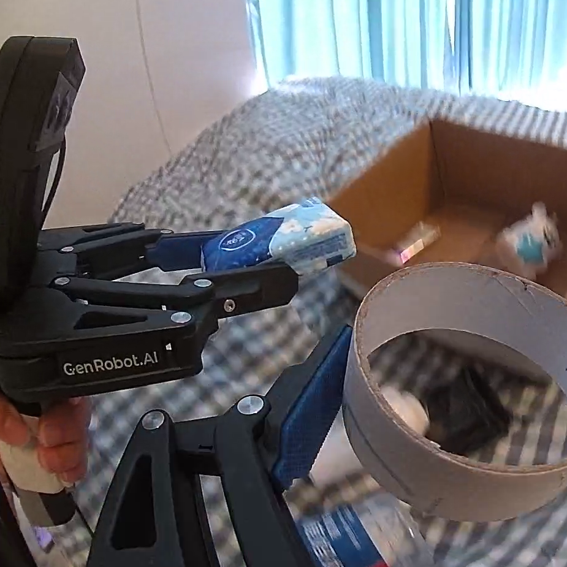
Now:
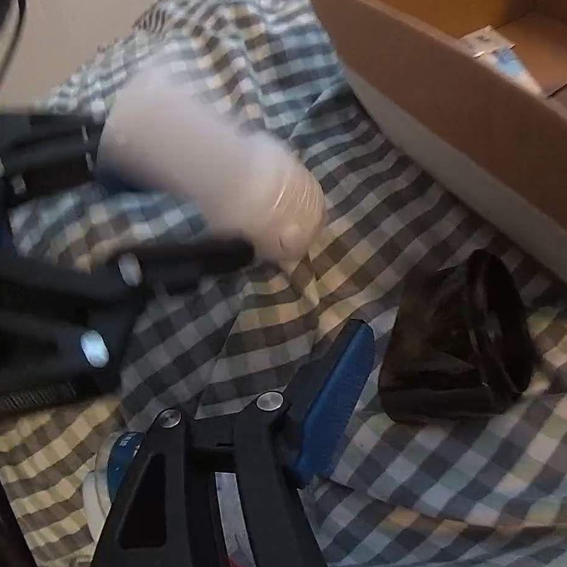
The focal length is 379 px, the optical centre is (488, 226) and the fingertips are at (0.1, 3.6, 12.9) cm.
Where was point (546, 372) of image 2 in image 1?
[517, 419]
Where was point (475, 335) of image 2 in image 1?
[477, 405]
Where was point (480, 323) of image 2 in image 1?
[477, 400]
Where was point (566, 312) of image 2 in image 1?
[516, 386]
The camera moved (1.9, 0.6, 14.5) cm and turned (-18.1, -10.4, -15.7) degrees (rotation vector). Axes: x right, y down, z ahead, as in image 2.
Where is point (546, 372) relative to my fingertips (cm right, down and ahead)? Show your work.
Same point in image 1: (517, 419)
Lens distortion: too large to triangulate
Depth by eye ≈ 15.4 cm
Right of the camera ≈ 2.5 cm
Down from the camera ≈ 6.3 cm
From the fingertips = (right, down, depth) − fingertips = (2.5, 6.3, 15.4) − (0.1, 3.6, 12.9) = (2.4, 2.7, 2.5) cm
If I closed now, would that point be between the fingertips? no
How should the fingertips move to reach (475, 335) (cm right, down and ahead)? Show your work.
Same point in image 1: (477, 405)
Lens distortion: too large to triangulate
Depth by eye ≈ 12.4 cm
Right of the camera = (x − centre x) × depth ÷ focal length = (475 − 488) × 12.4 ÷ 379 = -0.4 cm
Down from the camera = (y − centre y) × depth ÷ focal length = (335 − 226) × 12.4 ÷ 379 = 3.6 cm
From the fingertips = (right, down, depth) − fingertips = (-0.4, 3.6, 12.4) − (0.1, 3.6, 12.9) = (-0.5, 0.0, -0.5) cm
If I closed now, would that point be between the fingertips? yes
